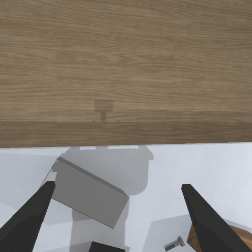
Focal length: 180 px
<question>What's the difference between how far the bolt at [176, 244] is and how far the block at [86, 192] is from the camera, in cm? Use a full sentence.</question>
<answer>Measured from the camera, the bolt at [176, 244] sits behind the block at [86, 192] by 6.0 centimeters.</answer>
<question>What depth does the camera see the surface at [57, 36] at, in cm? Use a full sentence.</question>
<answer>The surface at [57, 36] is at a depth of 103.2 centimeters.</answer>
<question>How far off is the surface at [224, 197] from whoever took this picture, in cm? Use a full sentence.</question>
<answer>From the viewpoint of this photo, the surface at [224, 197] is 31.9 centimeters away.</answer>
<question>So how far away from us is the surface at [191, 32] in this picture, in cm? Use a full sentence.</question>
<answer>Relative to the camera, the surface at [191, 32] sits at a depth of 126.9 centimeters.</answer>
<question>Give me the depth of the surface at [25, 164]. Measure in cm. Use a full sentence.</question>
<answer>The distance between the lens and the surface at [25, 164] is 24.2 centimeters.</answer>
